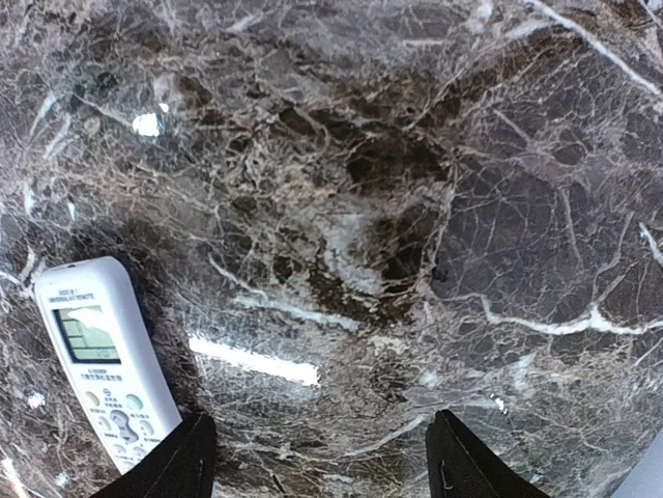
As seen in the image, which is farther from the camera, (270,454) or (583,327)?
(270,454)

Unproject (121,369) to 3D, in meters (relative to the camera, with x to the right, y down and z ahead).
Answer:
(-0.079, 0.047, 0.119)

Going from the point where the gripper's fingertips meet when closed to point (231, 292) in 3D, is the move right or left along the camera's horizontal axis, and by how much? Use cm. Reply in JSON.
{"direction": "left", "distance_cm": 3.4}

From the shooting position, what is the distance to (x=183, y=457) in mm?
62

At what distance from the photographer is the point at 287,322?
0.431ft

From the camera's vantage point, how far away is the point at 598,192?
110 millimetres

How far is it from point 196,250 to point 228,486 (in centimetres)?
13.3

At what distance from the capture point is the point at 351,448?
14.6cm

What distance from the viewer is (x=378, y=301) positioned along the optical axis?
0.417 feet

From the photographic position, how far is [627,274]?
0.385ft

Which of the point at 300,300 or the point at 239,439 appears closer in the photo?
the point at 300,300

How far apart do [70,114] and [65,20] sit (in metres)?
0.046

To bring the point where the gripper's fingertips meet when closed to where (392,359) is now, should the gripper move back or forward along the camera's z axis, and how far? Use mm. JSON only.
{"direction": "forward", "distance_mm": 39}

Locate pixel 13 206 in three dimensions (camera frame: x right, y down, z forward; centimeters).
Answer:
(-15.1, -2.1, 12.8)

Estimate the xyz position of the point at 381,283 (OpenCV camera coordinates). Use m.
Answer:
(0.021, 0.012, 0.125)

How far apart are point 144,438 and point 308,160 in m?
0.135

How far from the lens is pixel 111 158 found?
12.0 centimetres

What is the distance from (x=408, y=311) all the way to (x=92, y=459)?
215 mm

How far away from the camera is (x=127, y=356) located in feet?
0.385

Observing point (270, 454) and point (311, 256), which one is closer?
point (311, 256)

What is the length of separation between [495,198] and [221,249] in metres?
0.101

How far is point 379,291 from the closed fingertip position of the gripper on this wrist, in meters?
0.053

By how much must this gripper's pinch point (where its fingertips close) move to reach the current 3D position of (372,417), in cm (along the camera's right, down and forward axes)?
(2.1, 2.0, 4.7)

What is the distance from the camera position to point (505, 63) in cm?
10.2

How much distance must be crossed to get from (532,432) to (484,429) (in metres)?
0.108
